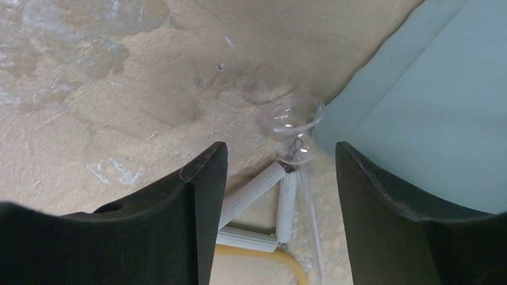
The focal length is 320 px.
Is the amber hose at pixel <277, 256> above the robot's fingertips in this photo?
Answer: no
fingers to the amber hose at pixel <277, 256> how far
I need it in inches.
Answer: 4.6 inches
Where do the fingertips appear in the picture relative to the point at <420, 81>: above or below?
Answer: below
